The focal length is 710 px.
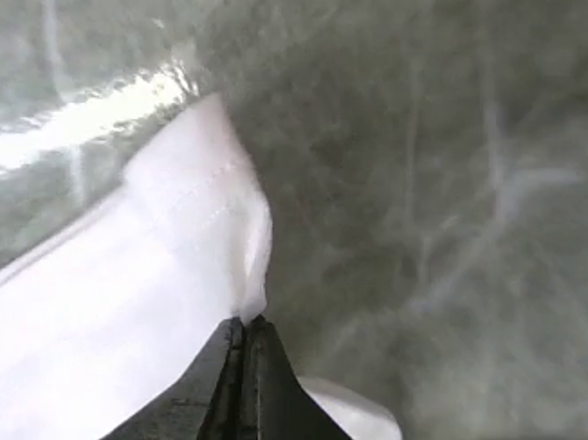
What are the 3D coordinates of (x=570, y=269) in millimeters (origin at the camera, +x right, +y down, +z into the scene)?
(78, 14, 203)

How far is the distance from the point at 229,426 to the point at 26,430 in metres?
0.18

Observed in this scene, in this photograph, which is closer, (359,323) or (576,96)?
(576,96)

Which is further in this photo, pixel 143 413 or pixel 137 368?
pixel 137 368

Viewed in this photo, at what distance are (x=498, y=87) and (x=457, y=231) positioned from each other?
0.134 feet

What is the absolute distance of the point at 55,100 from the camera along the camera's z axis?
0.20m

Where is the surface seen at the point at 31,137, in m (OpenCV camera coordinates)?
(-0.075, -0.023, 0.201)

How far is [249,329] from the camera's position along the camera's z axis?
0.14 metres

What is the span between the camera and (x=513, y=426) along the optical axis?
0.22m

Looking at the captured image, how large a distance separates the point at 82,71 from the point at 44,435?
0.12m

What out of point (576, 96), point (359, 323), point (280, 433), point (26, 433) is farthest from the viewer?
point (26, 433)

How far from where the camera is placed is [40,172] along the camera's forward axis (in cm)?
20.4

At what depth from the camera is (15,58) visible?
0.19m

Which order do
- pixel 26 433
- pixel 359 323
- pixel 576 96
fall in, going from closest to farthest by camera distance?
1. pixel 576 96
2. pixel 359 323
3. pixel 26 433

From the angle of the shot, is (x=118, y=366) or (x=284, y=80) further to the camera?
(x=118, y=366)

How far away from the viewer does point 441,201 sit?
19.9cm

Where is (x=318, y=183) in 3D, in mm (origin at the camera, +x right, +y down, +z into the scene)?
(7, -10, 200)

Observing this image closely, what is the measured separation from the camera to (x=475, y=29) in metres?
0.19

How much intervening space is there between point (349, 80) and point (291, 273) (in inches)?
2.27

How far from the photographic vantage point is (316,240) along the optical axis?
205 mm

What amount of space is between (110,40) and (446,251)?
0.359 ft

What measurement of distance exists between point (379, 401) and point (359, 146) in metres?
0.08

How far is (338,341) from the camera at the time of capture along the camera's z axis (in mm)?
214
